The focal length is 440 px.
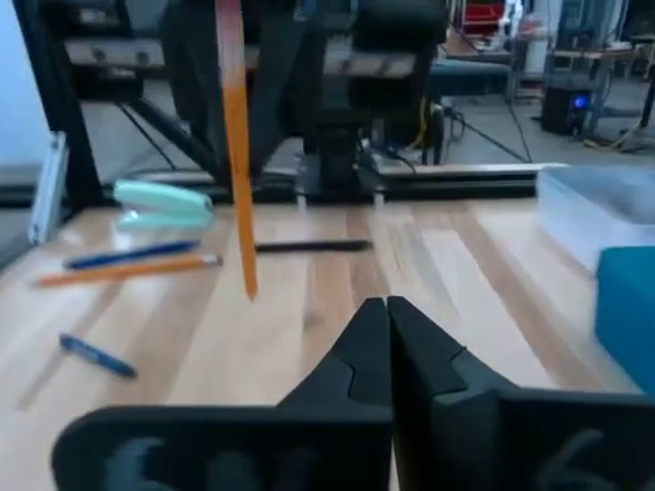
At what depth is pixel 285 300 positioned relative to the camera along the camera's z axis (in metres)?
0.407

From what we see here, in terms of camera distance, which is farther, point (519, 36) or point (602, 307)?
point (519, 36)

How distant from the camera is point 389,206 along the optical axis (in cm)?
62.2

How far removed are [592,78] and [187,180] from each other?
4.779m

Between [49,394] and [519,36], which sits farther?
[519,36]

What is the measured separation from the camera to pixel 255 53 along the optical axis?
0.659 feet

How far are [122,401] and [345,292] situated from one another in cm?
20.7

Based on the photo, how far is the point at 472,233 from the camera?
1.749ft

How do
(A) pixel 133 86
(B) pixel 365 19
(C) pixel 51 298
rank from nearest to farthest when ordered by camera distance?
1. (B) pixel 365 19
2. (A) pixel 133 86
3. (C) pixel 51 298

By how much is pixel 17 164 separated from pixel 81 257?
3967 millimetres

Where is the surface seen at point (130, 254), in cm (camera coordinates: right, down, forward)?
(-21.8, 1.0, 49.3)

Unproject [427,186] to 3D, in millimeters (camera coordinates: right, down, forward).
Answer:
(145, -85, 641)

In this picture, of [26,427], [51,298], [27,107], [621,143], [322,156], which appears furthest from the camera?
[621,143]

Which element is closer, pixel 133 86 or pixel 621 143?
pixel 133 86

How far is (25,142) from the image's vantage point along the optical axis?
11.877ft

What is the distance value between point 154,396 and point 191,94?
202 mm

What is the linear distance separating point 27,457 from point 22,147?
4.188m

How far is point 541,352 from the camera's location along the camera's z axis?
0.332m

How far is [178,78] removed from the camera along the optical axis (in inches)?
8.48

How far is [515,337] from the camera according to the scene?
1.149ft

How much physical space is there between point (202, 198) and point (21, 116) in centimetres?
388.3

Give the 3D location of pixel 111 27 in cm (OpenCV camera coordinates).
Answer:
(-10.5, -10.5, 21.5)

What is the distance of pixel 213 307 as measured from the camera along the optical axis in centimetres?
40.1
